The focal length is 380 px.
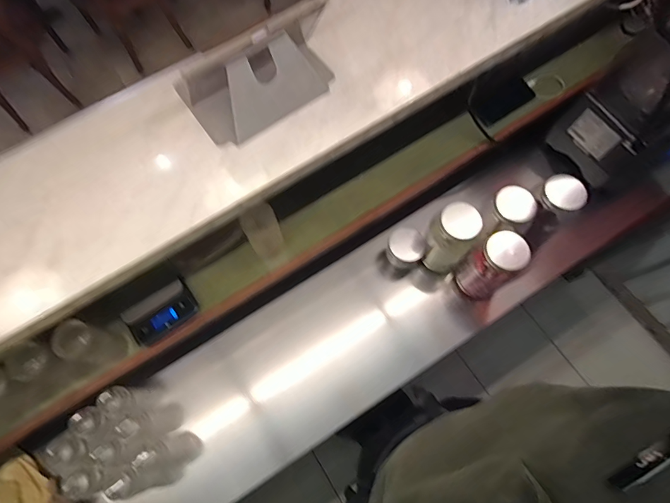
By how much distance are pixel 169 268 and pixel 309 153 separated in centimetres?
40.7

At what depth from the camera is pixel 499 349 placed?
82.32 inches

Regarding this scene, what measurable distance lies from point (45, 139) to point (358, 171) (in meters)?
0.685

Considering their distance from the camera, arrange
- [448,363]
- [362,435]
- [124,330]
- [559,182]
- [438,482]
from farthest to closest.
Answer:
[448,363]
[362,435]
[559,182]
[124,330]
[438,482]

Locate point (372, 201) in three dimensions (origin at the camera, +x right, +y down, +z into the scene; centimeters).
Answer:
(9.2, -12.5, 98.1)

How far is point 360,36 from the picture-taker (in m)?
0.795

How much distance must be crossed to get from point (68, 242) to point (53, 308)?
11.1 centimetres

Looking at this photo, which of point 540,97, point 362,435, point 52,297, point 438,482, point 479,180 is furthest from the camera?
point 362,435

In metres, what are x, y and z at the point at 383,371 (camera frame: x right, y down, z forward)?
(0.244, 0.616, 1.938)

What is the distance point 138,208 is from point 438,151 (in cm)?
70.9

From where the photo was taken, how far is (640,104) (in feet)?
3.137

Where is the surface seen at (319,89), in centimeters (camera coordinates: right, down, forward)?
(-3.0, -29.7, 71.2)

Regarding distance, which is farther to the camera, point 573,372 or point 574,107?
point 573,372

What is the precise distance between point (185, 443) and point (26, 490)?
0.367 metres

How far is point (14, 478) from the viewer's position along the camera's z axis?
33.25 inches

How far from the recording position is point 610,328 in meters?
2.105

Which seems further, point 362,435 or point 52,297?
point 362,435

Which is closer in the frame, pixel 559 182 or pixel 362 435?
pixel 559 182

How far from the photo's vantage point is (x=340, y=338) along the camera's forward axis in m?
1.934

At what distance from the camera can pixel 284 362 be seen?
1.894 meters

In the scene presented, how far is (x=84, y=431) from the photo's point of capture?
81.1 cm

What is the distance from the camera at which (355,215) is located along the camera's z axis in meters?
0.972

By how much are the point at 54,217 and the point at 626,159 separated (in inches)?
52.54
